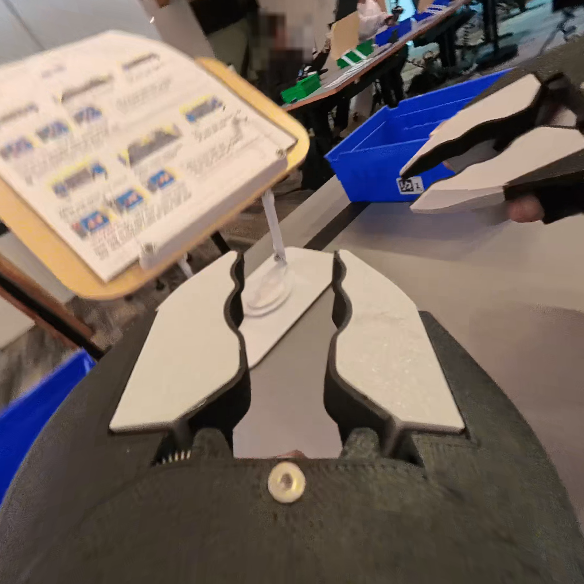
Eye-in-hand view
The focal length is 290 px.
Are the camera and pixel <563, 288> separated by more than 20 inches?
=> no
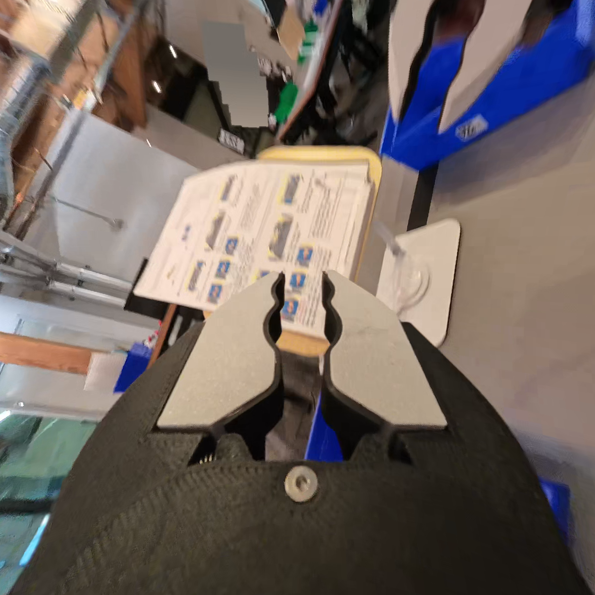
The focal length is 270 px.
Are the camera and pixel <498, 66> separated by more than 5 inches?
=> yes
